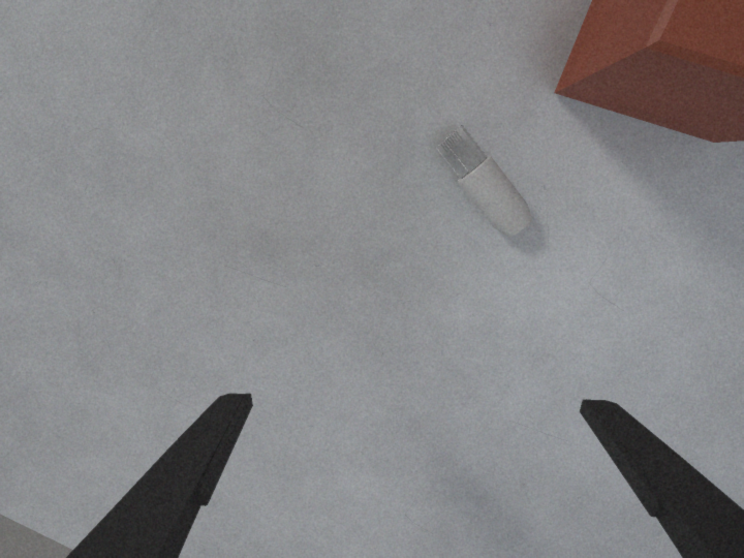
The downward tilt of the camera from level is 72 deg.
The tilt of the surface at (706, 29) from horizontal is 0 deg.
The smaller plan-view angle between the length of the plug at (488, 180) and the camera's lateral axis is 49 deg.
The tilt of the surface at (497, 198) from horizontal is 1 deg.
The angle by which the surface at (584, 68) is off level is 90 deg.
